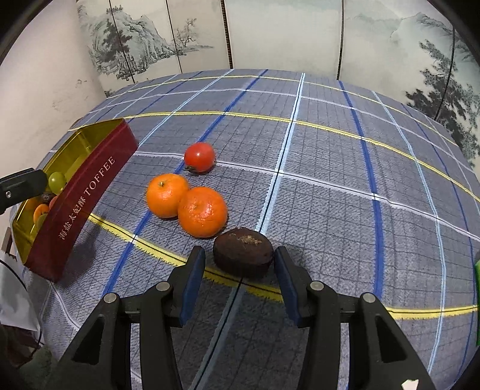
(1) In the real world, how wide is the wrinkled dark-brown fruit seen at (x=242, y=252)? I need it in millimetres. Leave out the unit.
Solution: 37
(2) What is the distance between the camera and the wrinkled dark-brown fruit seen at (x=242, y=252)? I need it in millimetres. Leave out the unit.
Solution: 107
(3) Ignore everything else; how wide is the small orange seen at (x=202, y=207)? I need it in millimetres. Leave out the unit.
Solution: 37
(4) Not the pixel distance, the real one: how far is the wrinkled dark-brown fruit seen at (x=242, y=252) from the small orange seen at (x=202, y=207)? I need it in millimetres. Leave out the unit.
Solution: 42
